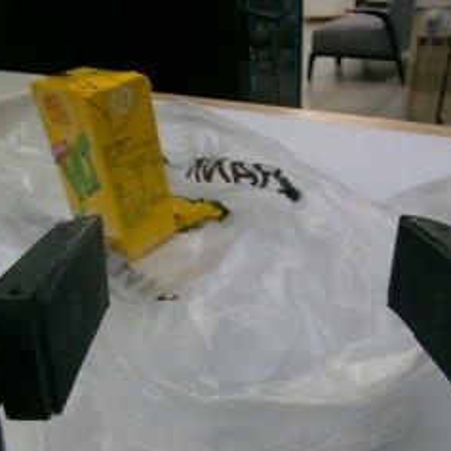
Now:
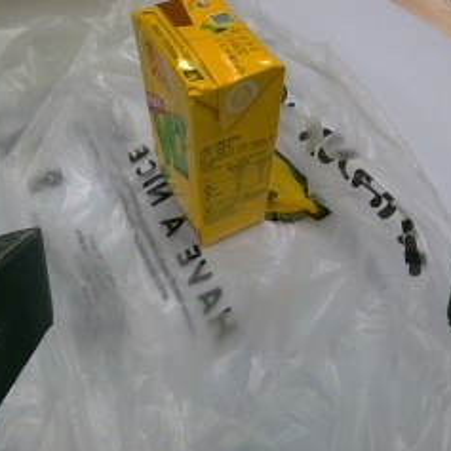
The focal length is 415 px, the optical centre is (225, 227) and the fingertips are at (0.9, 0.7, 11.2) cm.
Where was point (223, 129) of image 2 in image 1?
[116, 128]
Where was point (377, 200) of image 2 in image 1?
[255, 180]
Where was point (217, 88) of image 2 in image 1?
[102, 91]
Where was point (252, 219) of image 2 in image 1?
[165, 230]
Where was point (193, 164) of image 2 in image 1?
[100, 165]
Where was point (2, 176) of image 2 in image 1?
out of view
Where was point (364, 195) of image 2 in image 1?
[246, 184]
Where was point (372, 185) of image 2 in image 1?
[246, 168]
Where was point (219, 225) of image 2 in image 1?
[138, 232]
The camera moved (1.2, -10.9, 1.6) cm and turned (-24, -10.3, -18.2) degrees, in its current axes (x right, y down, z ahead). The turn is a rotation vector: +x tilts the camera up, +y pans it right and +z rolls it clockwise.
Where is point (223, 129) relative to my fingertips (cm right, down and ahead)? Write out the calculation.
Match in image 1: (116, 128)
Lens distortion: small
With the camera's turn undone = (116, 128) rotated by (24, 10.3, 18.2) degrees = (252, -108)
Shift in y = -108 - 129 = -237 px
Pixels from centre = -108 - 227 = -335 px
Depth = (focal length * move down - pixels from centre * move ahead) / shift = (415 * (-10.9) - (-335) * 1.6) / (-237) = (-4523.5 - (-536)) / (-237) = -3987.5 / (-237) = 16.8 cm
Right of the camera = (x - centre x) * depth / focal length = (223 - 225) * 16.8 / 415 = -0.1 cm
Down from the camera = (y - centre y) * depth / focal length = (129 - 227) * 16.8 / 415 = -4.0 cm
From the fingertips = (right, down, depth) - fingertips = (-0.1, -4.0, 16.8) - (0.9, 0.7, 11.2) = (-1.0, -4.7, 5.6) cm
Would closing now pinch that exact spot? no
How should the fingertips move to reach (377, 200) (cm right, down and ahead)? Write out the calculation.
Match in image 1: (255, 180)
Lens distortion: small
With the camera's turn undone = (255, 180) rotated by (24, 10.3, 18.2) degrees = (389, 9)
Shift in y = 9 - 200 = -191 px
Pixels from centre = 9 - 227 = -218 px
Depth = (focal length * move down - pixels from centre * move ahead) / shift = (415 * (-10.9) - (-218) * 1.6) / (-191) = (-4523.5 - (-348.8)) / (-191) = -4174.7 / (-191) = 21.9 cm
Right of the camera = (x - centre x) * depth / focal length = (377 - 225) * 21.9 / 415 = 8.0 cm
Down from the camera = (y - centre y) * depth / focal length = (200 - 227) * 21.9 / 415 = -1.4 cm
From the fingertips = (right, down, depth) - fingertips = (8.0, -1.4, 21.9) - (0.9, 0.7, 11.2) = (7.1, -2.1, 10.7) cm
Would closing now pinch that exact spot? no
